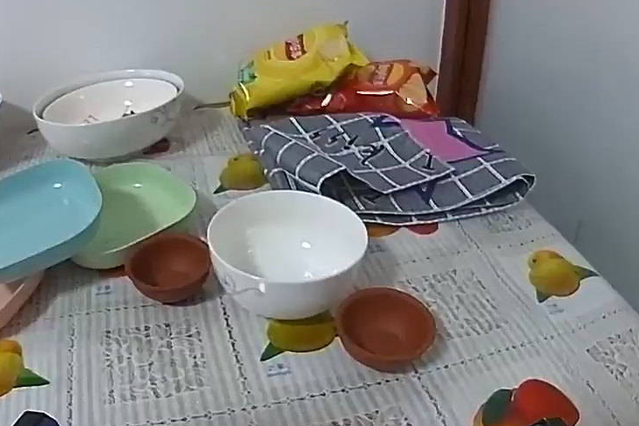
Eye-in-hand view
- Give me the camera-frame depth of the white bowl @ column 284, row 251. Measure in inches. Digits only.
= 18
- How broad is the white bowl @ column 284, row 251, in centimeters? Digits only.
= 12
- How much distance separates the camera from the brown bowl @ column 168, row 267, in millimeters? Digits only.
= 450
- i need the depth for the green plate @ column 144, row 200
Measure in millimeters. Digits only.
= 540
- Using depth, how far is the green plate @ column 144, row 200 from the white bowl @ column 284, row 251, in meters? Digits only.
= 0.18
